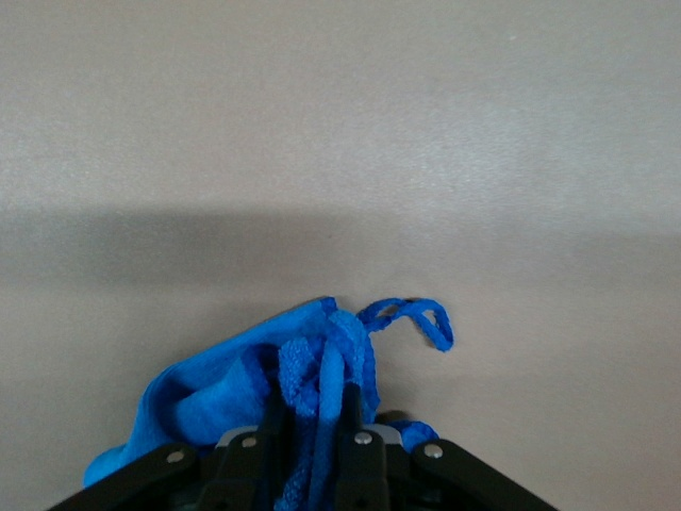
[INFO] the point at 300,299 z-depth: 16.4cm.
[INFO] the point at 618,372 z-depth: 17.5cm.
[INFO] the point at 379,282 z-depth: 16.4cm.
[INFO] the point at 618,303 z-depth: 17.1cm.
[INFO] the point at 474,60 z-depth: 15.6cm.
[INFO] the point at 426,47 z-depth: 15.4cm.
